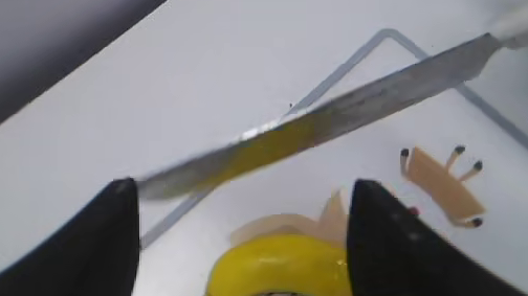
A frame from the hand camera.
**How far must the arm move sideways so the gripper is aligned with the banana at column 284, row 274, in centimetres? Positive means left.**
-3

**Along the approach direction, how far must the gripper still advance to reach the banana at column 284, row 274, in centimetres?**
15

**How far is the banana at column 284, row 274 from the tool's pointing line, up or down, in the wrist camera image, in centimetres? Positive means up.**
-15

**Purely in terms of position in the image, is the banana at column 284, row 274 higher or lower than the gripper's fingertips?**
lower

